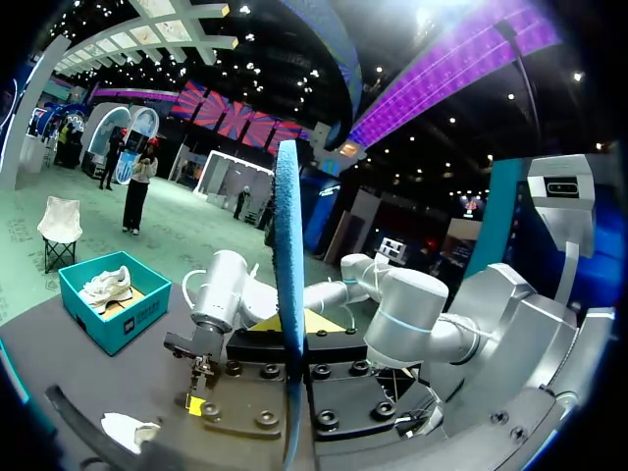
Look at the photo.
Calculate the distance from pixel (x=359, y=76) to pixel (x=418, y=81). Use feet. Number only. -> 4.6
What is the direct line distance between pixel (x=269, y=276) and pixel (x=400, y=360) in feet? Number only. -> 11.7
I want the one farther from the camera, pixel (x=418, y=81) or pixel (x=306, y=81). -> pixel (x=306, y=81)
Give me the range from the camera to pixel (x=269, y=276). Use feet. Number only. -> 12.2
Estimate depth: pixel (x=400, y=360). Use feet. Number only. -> 1.0
Is pixel (x=359, y=76) farther from the camera than pixel (x=341, y=250), or is it the other way around? -> pixel (x=341, y=250)
Depth estimate for pixel (x=294, y=99), please. Use feet. Number only. -> 18.7
